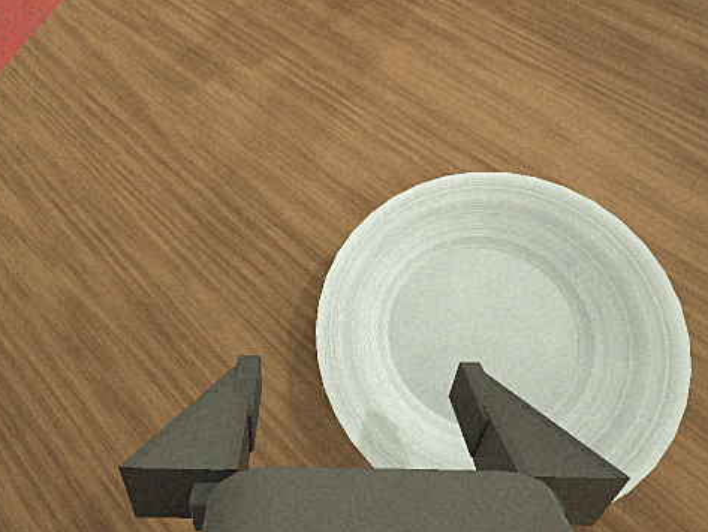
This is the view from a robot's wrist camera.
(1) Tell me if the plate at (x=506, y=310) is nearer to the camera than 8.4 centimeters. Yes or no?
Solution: no
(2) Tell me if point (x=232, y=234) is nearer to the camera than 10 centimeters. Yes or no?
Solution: no
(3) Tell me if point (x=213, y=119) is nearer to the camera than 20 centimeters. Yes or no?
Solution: no
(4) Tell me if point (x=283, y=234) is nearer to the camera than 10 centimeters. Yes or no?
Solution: no
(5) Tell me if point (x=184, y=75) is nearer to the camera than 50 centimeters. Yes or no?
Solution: yes
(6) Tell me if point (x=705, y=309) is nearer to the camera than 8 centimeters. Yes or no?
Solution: no
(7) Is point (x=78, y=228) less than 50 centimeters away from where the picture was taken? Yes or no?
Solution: yes
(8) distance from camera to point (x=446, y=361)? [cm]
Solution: about 19.2 centimeters
